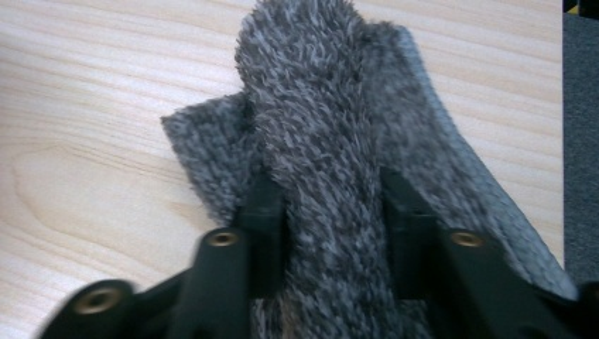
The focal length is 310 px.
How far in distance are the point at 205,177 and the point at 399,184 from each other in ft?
0.185

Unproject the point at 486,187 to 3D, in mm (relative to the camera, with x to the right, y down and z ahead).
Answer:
(58, 6, 95)

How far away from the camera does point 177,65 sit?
142mm

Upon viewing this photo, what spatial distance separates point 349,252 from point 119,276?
88 mm

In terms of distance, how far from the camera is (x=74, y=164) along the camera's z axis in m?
0.126

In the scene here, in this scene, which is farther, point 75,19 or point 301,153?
point 75,19

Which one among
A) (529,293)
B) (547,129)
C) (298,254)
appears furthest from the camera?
(547,129)

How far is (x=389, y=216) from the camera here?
0.255 feet

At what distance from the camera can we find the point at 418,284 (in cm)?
7.4

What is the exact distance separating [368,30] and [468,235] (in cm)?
9.0

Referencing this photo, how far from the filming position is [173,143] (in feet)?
0.314

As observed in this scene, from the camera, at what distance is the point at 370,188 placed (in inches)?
3.21

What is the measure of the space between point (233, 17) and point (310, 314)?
140 millimetres

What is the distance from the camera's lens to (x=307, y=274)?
75 mm

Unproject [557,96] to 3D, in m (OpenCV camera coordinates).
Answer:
(0.115, -0.032, 0.135)

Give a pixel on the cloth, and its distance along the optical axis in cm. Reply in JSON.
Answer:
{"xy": [318, 141], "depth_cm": 8.3}

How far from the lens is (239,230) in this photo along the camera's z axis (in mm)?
70

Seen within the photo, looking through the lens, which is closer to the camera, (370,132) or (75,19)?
(370,132)
